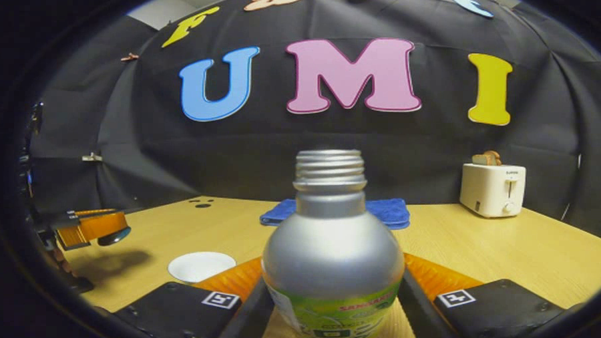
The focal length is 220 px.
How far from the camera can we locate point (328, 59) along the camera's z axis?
521 mm

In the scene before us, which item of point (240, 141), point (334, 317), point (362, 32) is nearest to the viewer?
point (334, 317)

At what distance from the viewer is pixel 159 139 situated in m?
0.594

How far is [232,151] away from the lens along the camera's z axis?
26.31 inches

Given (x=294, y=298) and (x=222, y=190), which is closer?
(x=294, y=298)

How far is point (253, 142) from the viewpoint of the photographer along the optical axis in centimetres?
64.5

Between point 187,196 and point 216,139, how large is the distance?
25.4 cm

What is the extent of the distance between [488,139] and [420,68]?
318mm

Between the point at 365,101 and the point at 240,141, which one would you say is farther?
the point at 240,141

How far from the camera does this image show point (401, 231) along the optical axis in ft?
1.265

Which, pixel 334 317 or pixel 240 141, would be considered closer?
pixel 334 317

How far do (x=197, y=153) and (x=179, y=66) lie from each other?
35.9cm

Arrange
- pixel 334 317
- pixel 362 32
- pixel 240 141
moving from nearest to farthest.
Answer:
pixel 334 317 → pixel 362 32 → pixel 240 141

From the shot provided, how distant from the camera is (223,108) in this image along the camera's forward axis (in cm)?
61.2

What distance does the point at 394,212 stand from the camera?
18.41 inches

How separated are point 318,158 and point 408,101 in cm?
53.5

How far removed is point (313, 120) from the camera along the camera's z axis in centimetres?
58.4

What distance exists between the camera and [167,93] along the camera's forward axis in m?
0.578

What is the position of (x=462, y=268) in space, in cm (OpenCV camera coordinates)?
(22.3, 16.2, 20.5)

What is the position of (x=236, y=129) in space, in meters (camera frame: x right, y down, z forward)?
(-0.206, -0.140, 0.648)

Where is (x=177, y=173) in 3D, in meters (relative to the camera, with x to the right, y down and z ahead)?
(-0.428, 0.012, 0.651)

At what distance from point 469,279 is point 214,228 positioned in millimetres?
494

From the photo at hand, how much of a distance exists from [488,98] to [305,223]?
2.233ft
